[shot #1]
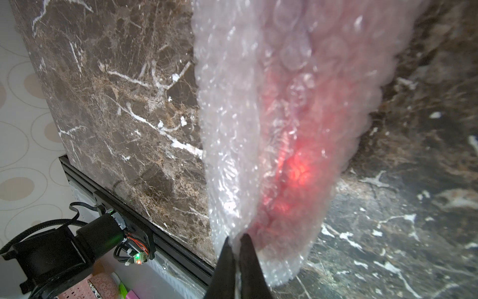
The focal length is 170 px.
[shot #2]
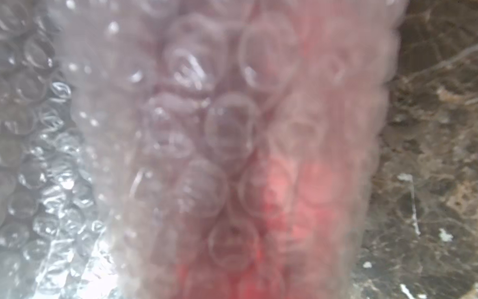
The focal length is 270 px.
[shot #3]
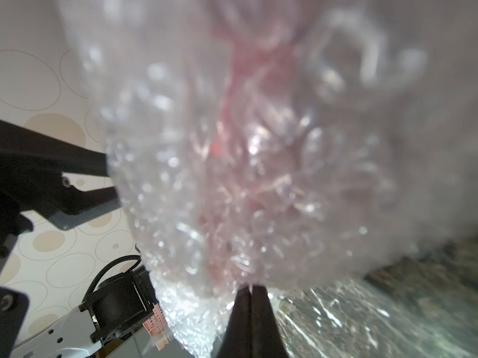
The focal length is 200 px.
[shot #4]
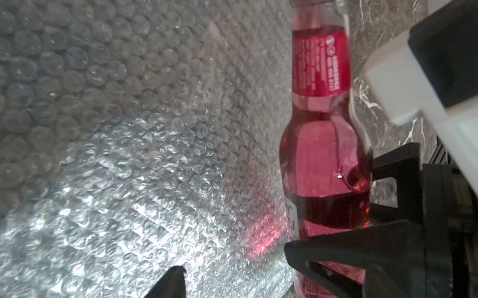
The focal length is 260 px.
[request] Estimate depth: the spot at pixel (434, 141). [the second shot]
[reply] 9.4 cm.
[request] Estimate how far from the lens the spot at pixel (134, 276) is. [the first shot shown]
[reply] 45.9 cm.
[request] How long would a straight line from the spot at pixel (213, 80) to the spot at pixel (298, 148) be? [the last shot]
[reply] 8.6 cm.
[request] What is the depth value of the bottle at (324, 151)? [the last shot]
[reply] 12.4 cm.
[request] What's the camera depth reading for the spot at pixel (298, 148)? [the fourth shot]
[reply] 13.0 cm.
